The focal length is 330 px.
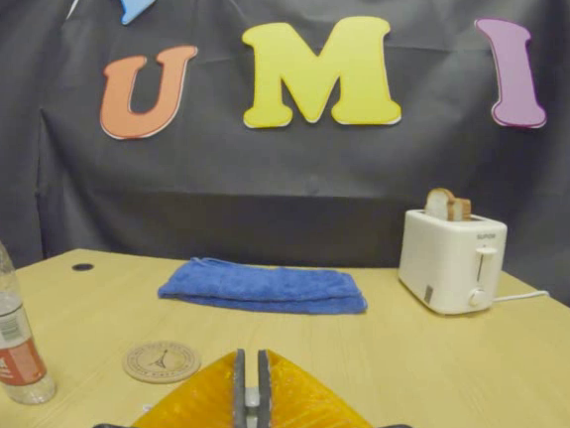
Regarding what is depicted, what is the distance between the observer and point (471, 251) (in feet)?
1.317

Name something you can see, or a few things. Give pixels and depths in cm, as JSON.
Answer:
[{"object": "folded blue towel", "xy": [262, 286], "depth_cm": 53.4}, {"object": "white toaster", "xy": [452, 259], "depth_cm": 41.7}, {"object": "wooden table", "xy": [412, 373], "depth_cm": 29.8}]

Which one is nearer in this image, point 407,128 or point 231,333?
point 231,333

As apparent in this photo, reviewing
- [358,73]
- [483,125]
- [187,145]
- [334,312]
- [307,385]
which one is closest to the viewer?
[307,385]

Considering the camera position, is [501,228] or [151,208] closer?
[501,228]

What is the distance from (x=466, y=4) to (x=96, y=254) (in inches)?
47.66

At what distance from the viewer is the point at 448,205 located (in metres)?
0.498

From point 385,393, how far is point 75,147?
0.979 metres

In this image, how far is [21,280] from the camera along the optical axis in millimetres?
503

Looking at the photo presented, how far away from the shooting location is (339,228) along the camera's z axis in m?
0.672

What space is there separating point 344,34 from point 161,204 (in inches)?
25.16

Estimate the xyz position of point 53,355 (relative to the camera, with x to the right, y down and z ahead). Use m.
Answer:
(-0.281, 0.201, 0.278)

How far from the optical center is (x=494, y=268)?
0.399m

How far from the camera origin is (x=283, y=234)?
2.287 feet

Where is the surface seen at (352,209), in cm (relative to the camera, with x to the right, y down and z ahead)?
(14.1, -1.1, 65.4)

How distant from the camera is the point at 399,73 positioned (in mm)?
593

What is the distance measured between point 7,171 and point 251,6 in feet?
2.917

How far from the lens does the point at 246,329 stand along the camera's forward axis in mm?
424
